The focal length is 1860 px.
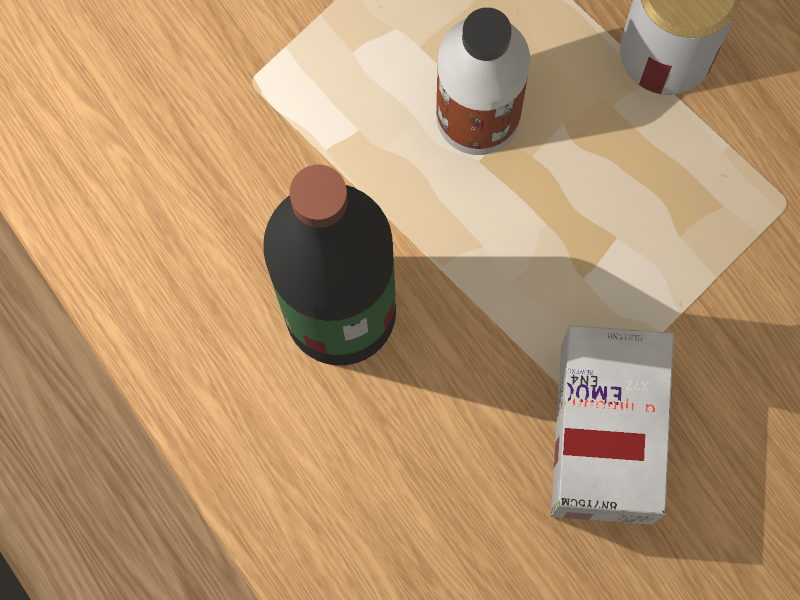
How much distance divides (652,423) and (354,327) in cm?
20.1

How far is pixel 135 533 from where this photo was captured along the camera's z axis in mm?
2123

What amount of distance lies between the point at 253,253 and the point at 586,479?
283 millimetres

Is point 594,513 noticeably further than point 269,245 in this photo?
Yes

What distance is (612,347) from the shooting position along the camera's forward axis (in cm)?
119.3

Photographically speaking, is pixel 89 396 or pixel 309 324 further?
pixel 89 396

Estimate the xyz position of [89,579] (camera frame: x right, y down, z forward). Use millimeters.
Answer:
(-352, 317, 2113)

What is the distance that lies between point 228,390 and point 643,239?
0.991ft

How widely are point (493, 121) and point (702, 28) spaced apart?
0.147 m

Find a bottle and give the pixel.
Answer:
(481, 82)

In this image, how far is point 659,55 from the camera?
4.035ft

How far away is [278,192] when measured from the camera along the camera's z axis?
4.233ft

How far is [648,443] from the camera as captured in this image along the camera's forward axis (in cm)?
118.0

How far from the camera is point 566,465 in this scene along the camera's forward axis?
1.178 meters

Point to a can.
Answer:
(674, 41)

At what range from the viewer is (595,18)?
1315mm

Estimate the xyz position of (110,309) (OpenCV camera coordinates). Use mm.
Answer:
(-198, 6, 1273)

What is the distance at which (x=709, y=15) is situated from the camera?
1185 mm

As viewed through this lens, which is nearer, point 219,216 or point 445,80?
point 445,80
